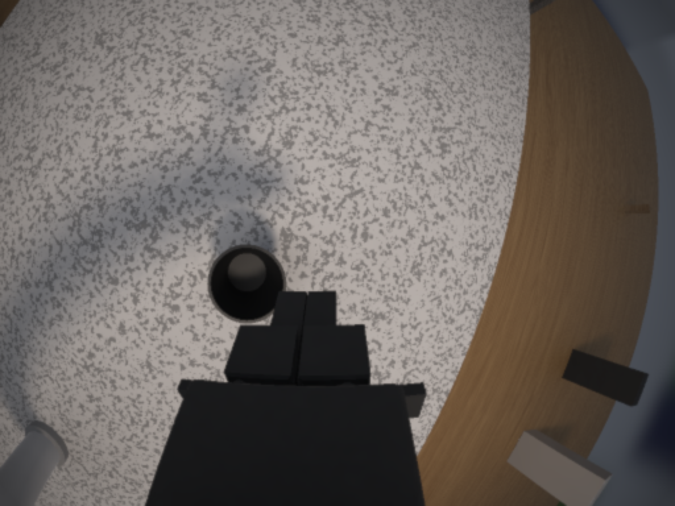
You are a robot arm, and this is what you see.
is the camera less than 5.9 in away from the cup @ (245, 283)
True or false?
False.
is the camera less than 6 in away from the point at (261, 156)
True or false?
False.
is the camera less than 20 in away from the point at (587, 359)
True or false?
False.
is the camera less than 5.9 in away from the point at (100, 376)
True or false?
False.
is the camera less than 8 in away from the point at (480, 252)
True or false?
False.
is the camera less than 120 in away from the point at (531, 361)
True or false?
True.
